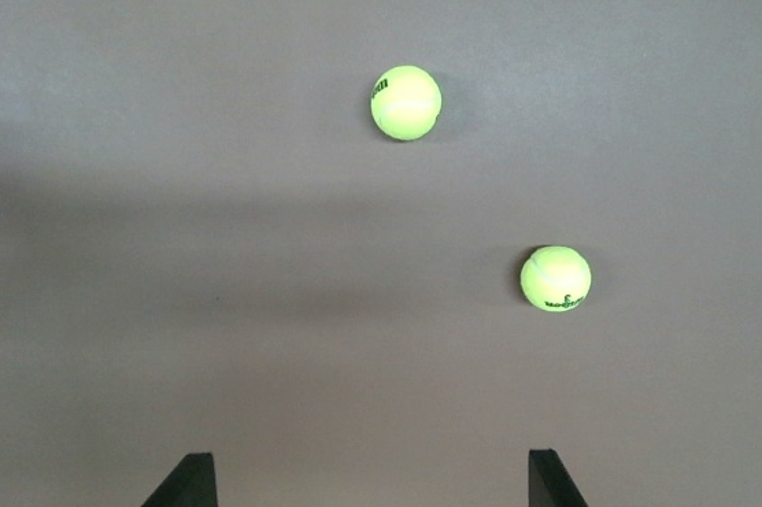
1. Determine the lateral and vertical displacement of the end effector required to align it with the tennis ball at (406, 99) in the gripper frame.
right by 0.013 m; up by 0.173 m
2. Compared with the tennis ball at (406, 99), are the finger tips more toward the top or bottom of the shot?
bottom
